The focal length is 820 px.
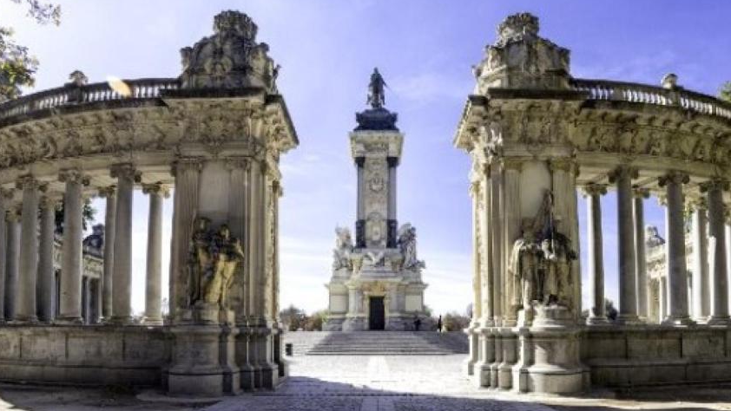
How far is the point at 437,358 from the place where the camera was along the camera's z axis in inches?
1543

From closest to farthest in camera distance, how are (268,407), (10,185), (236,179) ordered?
(268,407) → (236,179) → (10,185)

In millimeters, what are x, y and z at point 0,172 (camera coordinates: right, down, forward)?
(-12975, -1187, 29416)

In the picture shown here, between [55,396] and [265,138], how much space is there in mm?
9473

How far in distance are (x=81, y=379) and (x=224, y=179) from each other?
751cm

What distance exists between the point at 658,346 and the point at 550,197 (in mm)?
6038

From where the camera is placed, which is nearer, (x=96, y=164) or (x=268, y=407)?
(x=268, y=407)

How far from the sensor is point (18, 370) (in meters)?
26.4

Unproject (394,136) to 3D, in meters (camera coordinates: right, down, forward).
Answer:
(2.26, -5.36, 63.57)

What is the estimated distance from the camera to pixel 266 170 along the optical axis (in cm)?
2543

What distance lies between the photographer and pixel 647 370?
24421 millimetres

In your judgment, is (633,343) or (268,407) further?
(633,343)

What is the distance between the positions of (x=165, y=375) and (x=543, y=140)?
12.9m

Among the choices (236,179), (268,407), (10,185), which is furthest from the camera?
(10,185)

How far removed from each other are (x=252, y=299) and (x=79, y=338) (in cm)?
561

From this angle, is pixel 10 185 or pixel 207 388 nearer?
pixel 207 388

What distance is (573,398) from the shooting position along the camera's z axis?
70.7 feet

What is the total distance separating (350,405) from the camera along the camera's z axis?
19.6 metres

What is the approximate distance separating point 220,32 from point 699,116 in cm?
1536

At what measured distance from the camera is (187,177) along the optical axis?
2416 cm

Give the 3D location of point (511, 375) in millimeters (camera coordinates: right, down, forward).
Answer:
(4180, 4849, 23268)

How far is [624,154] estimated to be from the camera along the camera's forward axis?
2610 cm

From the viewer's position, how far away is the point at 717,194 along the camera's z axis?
27.9m
